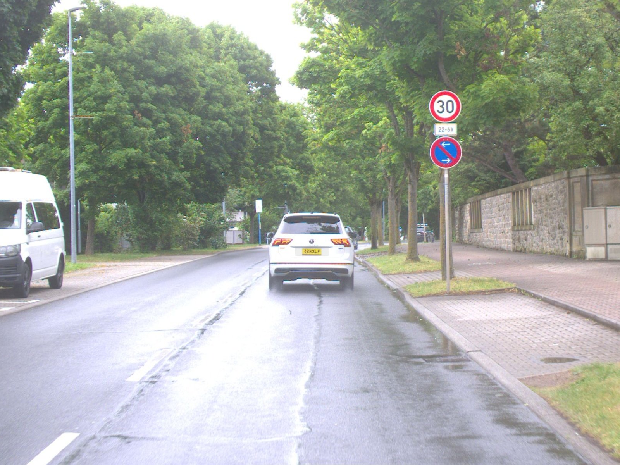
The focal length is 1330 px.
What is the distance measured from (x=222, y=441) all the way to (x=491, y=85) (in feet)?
65.2

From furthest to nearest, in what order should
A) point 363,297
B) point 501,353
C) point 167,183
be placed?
point 167,183 → point 363,297 → point 501,353

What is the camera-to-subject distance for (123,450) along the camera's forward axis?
8.64 meters

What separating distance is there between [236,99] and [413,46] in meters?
37.0

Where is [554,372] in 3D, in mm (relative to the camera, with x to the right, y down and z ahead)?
(2335, 1333, 12668)

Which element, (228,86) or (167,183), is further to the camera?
(228,86)

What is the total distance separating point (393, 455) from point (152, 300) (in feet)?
51.1

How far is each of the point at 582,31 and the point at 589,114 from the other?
2.18 m

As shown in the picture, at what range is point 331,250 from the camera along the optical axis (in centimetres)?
2718

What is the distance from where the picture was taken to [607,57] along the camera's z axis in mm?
35569

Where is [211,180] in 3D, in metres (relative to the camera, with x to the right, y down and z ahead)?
(-4.77, -2.49, 64.57)

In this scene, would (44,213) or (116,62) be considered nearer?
(44,213)

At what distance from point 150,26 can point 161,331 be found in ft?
124

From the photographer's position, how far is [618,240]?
35.0 m

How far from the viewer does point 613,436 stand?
8.78 meters

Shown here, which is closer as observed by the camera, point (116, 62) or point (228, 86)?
point (116, 62)

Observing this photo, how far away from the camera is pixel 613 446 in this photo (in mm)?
8444

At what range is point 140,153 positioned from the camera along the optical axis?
50.4m

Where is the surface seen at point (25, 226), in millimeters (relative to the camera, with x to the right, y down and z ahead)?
(-5353, -113, 25095)

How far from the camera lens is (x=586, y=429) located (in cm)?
925

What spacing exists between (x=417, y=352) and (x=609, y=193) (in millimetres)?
22087

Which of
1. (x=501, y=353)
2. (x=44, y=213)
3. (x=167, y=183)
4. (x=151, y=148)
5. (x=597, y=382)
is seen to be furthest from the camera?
(x=167, y=183)

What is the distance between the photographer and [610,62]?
115 feet
